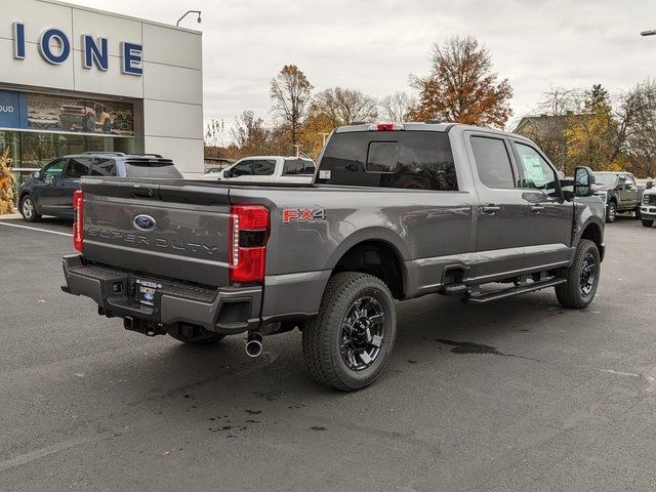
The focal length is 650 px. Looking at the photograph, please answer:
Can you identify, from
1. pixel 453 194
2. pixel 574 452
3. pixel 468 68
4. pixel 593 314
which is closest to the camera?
pixel 574 452

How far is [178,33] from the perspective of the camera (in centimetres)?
2361

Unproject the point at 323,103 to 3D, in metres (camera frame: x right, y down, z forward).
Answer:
(-0.47, -14.45, 65.56)

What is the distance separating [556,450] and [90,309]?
5262 mm

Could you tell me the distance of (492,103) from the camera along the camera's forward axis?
1903 inches

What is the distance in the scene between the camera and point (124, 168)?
13820 millimetres

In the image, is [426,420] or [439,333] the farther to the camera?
[439,333]

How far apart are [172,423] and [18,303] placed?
4.20 metres

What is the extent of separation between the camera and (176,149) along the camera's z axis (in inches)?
939

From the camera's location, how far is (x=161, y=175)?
14164 millimetres

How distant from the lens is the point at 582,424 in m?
4.12

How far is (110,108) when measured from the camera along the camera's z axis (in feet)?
74.5

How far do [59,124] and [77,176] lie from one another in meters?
7.70

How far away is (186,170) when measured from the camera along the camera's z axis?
2423 centimetres

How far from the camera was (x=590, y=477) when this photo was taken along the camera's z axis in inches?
135

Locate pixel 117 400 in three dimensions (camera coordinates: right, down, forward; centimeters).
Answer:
(-145, 106, 447)

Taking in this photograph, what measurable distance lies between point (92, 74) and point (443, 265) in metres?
19.0

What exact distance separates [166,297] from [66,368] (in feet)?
5.28

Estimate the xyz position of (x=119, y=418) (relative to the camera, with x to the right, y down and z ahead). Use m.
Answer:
(-1.33, 1.10, 4.15)

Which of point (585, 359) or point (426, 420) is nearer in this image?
point (426, 420)

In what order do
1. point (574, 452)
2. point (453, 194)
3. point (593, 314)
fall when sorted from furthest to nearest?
point (593, 314) > point (453, 194) > point (574, 452)

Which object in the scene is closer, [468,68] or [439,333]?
[439,333]

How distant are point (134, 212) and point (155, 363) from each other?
4.72 feet
